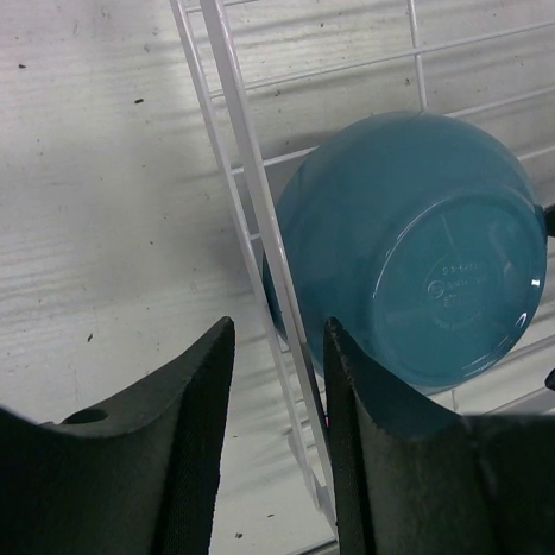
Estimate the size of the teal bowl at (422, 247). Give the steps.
Real size: about 10.2 cm
Edge pixels: (385, 114), (452, 387)
Apparent size = sqrt((452 - 385)^2 + (387 - 114)^2) = 281 px
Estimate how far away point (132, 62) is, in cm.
18.2
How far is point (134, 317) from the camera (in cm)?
21.1
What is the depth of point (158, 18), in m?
0.18
